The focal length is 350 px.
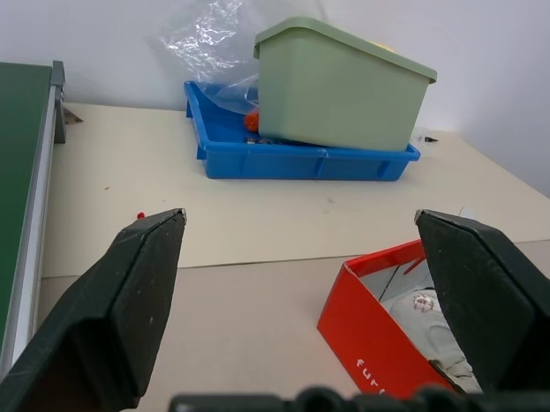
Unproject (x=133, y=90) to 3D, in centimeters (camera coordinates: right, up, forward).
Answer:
(-24.0, 19.7, 58.3)

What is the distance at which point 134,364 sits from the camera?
0.219 feet

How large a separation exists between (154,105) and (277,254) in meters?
0.385

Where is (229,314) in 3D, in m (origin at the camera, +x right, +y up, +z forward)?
(-0.041, -0.096, 0.307)

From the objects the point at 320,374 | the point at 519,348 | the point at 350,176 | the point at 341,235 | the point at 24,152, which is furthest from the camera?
the point at 350,176

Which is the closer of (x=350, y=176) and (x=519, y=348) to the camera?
(x=519, y=348)

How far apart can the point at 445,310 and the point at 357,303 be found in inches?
7.33

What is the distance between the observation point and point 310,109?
47.0 cm

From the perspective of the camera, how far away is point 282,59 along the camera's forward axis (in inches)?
17.99

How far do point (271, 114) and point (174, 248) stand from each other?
0.416 meters

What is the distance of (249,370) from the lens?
10.52 inches

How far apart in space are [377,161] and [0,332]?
0.495m

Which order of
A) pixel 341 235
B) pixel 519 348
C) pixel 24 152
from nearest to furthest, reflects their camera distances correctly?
pixel 519 348, pixel 24 152, pixel 341 235

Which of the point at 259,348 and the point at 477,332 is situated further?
the point at 259,348

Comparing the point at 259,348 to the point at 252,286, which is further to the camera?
the point at 252,286

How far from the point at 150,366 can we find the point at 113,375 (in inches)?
0.44

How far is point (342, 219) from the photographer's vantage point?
18.46 inches

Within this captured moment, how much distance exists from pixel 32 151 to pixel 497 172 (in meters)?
0.804

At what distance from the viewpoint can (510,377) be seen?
65mm

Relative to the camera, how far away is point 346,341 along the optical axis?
28.1 centimetres

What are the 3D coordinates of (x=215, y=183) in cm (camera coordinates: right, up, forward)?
(-8.1, 3.0, 47.5)

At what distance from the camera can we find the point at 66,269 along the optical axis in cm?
31.0

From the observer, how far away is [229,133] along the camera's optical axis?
579mm
